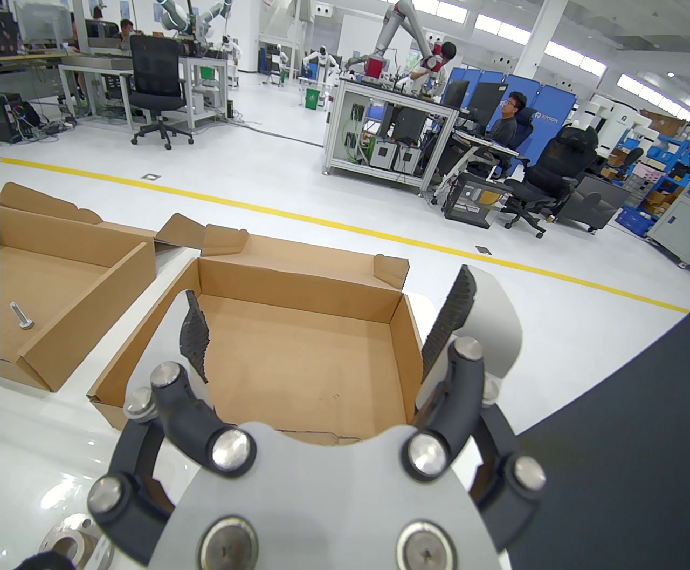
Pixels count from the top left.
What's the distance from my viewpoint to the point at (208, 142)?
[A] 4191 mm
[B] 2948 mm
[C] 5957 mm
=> B
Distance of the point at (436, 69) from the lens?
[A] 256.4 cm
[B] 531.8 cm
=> A
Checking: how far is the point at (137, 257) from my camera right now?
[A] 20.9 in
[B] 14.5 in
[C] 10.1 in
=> B
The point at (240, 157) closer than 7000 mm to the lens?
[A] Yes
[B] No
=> A
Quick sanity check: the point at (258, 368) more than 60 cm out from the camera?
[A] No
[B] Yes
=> A
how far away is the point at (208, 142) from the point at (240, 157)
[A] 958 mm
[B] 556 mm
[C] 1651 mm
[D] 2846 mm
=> B
